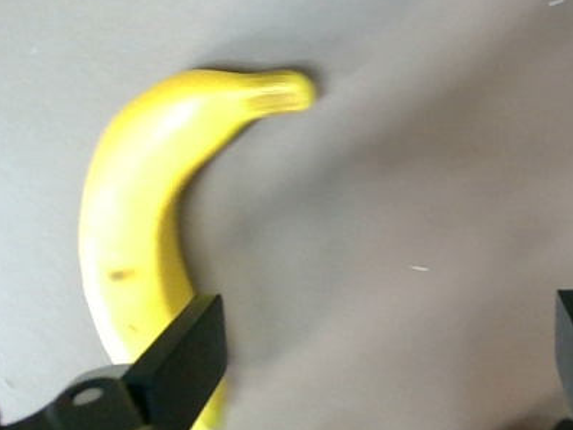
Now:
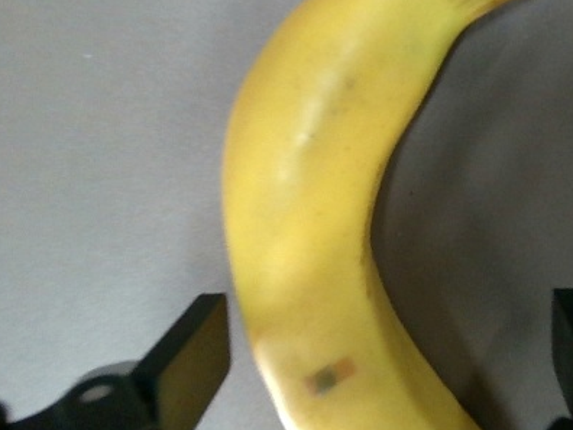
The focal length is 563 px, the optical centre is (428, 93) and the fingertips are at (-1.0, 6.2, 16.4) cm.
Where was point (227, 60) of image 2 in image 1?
[125, 82]
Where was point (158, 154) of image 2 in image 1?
[63, 118]
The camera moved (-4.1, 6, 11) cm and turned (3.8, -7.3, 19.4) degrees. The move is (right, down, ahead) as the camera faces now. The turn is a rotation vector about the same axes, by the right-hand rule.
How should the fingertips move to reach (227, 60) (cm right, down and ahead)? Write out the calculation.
In image 1: (125, 82)
Lens distortion: small
Corrected for the turn = (125, 82) rotated by (-3.8, 7.3, -19.4) degrees = (228, 203)
Parallax in y = 203 - 60 = 143 px
Pixels from centre = 203 - 93 = 110 px
Depth = (focal length × move down - pixels from centre × move ahead) / parallax = (563 × 6 - 110 × 11) / 143 = (3378 - 1210) / 143 = 2168 / 143 = 15.2 cm
Right of the camera = (x - centre x) × depth / focal length = (227 - 428) × 15.2 / 563 = -5.4 cm
Down from the camera = (y - centre y) × depth / focal length = (60 - 93) × 15.2 / 563 = -0.9 cm
Offset = (right, down, depth) - fingertips = (-5.4, -0.9, 15.2) - (-1.0, 6.2, 16.4) = (-4.4, -7.1, -1.2) cm
Would the fingertips close on that exact spot? no
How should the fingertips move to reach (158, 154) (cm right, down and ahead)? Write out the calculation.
In image 1: (63, 118)
Lens distortion: small
Corrected for the turn = (63, 118) rotated by (-3.8, 7.3, -19.4) degrees = (186, 254)
Parallax in y = 254 - 154 = 100 px
Pixels from centre = 254 - 93 = 161 px
Depth = (focal length × move down - pixels from centre × move ahead) / parallax = (563 × 6 - 161 × 11) / 100 = (3378 - 1771) / 100 = 1607 / 100 = 16.1 cm
Right of the camera = (x - centre x) × depth / focal length = (158 - 428) × 16.1 / 563 = -7.7 cm
Down from the camera = (y - centre y) × depth / focal length = (154 - 93) × 16.1 / 563 = 1.7 cm
Offset = (right, down, depth) - fingertips = (-7.7, 1.7, 16.1) - (-1.0, 6.2, 16.4) = (-6.7, -4.5, -0.3) cm
Would the fingertips close on that exact spot? no
